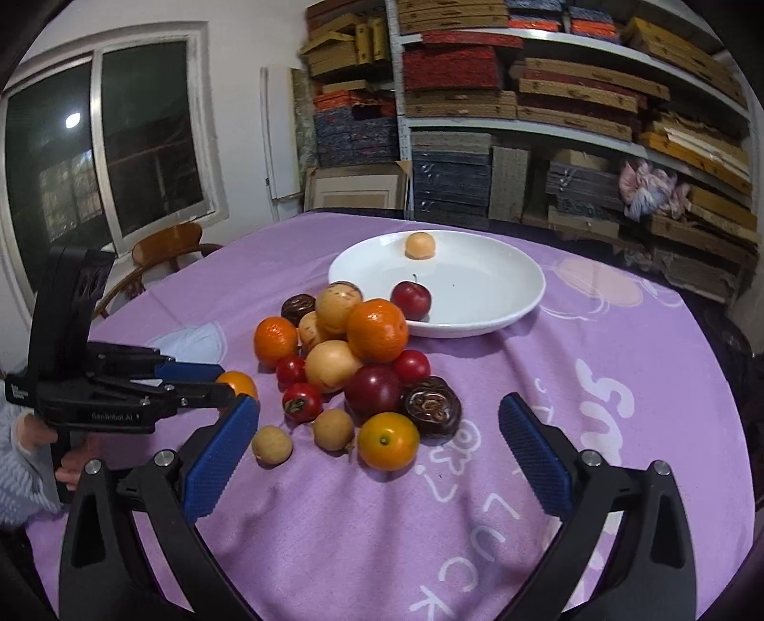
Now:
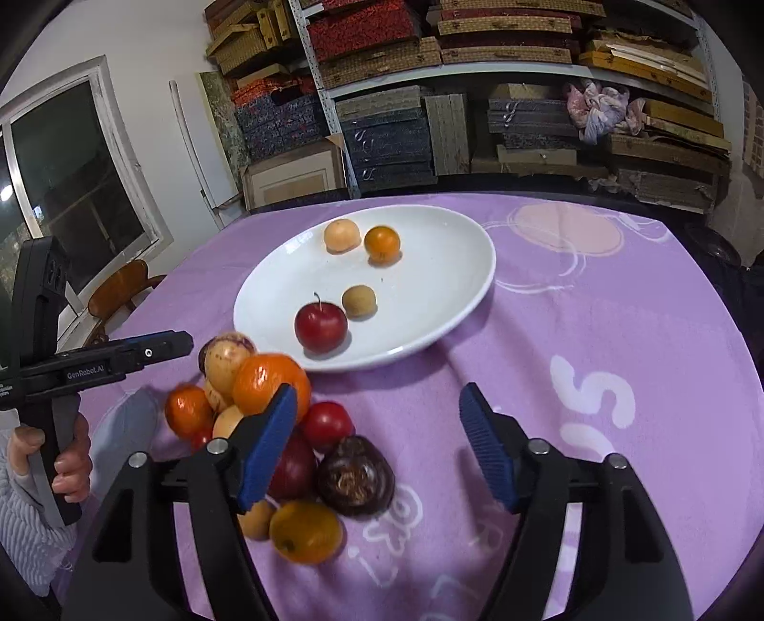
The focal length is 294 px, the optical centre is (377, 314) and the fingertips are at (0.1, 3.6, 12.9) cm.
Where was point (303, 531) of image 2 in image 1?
[397, 430]
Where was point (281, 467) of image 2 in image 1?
[376, 388]
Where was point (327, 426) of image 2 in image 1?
[413, 368]
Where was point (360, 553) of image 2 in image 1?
[426, 471]
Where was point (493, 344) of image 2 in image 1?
[535, 343]
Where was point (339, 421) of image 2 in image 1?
[422, 366]
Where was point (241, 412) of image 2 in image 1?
[347, 342]
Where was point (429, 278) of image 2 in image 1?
[491, 291]
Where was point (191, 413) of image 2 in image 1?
[281, 342]
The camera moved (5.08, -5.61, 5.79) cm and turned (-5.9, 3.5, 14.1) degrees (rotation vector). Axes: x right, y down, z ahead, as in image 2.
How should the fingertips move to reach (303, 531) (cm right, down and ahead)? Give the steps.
In image 1: (397, 430)
Lens distortion: too large to triangulate
Depth by eye ≈ 10.7 cm
Right of the camera ≈ -3.5 cm
Down from the camera ≈ 10.2 cm
Offset = (right, down, depth) − fingertips = (-3.5, 10.2, 10.7) − (0.1, 3.6, 12.9) = (-3.6, 6.6, -2.2) cm
If I closed now, would that point be between the fingertips? no
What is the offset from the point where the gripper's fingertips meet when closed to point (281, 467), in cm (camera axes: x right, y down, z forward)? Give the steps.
In image 1: (376, 388)
Lens distortion: too large to triangulate
Depth by eye ≈ 13.7 cm
Right of the camera ≈ -5.2 cm
Down from the camera ≈ 8.2 cm
Offset = (right, down, depth) − fingertips = (-5.2, 8.2, 13.7) − (0.1, 3.6, 12.9) = (-5.3, 4.6, 0.8) cm
If I closed now, would that point be between the fingertips? no
